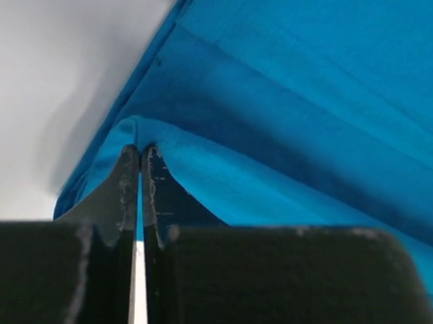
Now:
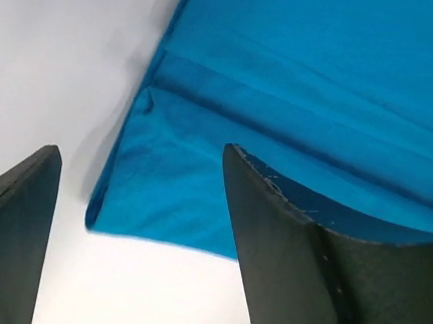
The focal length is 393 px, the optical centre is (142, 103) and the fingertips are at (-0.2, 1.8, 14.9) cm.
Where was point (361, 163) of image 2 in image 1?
[362, 174]
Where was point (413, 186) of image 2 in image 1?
[412, 198]
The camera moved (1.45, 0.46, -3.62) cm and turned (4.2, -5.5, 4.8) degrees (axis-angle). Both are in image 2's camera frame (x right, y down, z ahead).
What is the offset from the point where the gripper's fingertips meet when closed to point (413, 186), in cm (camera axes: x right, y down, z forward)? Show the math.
In image 1: (412, 198)
Lens distortion: small
Without the rotation = (412, 198) rotated by (-4.2, 5.5, -4.8) degrees = (487, 211)
Parallax in x = 487 − 413 = 74 px
Pixels from centre = 487 − 142 = 345 px
Depth = (focal length × move right − pixels from centre × move ahead) / parallax = (393 × 1.45 − 345 × (-3.62)) / 74 = (569.85 − (-1248.9)) / 74 = 1818.75 / 74 = 24.6 cm
Right of the camera ≈ 17.3 cm
Down from the camera ≈ 5.3 cm
Offset = (right, down, depth) − fingertips = (17.3, 5.3, 24.6) − (-0.2, 1.8, 14.9) = (17.5, 3.5, 9.7) cm
If I closed now, would that point be between the fingertips? no
